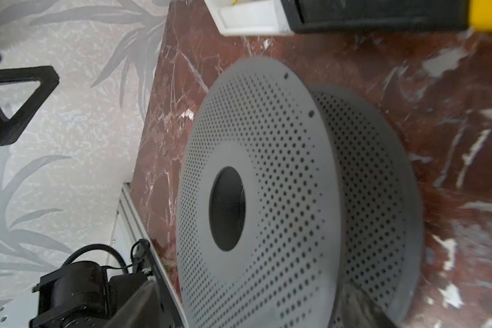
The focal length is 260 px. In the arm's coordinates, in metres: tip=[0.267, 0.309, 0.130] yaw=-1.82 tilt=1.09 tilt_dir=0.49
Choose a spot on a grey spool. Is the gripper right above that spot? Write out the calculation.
Grey spool: pixel (259, 274)
Where the gripper would land: (297, 280)
Gap right in the picture: about -0.027 m
Gap up in the picture: about -0.002 m
Picture right, in the arm's axes = (cos(yaw), sin(yaw)) = (cos(-1.82), sin(-1.82)) = (-0.247, -0.969)
Picture up, in the arm's axes = (-sin(yaw), cos(yaw)) = (0.969, -0.247)
Move = gap right * picture right + gap up * picture up = -0.027 * (-0.247, -0.969) + (-0.002) * (0.969, -0.247) = (0.005, 0.027) m
Target = tip + move = (0.267, 0.309) + (0.005, 0.027) = (0.272, 0.336) m
Distance to move = sqrt(0.005^2 + 0.027^2) = 0.027 m
Lined up (within 0.02 m)? 0.027 >= 0.02, so no
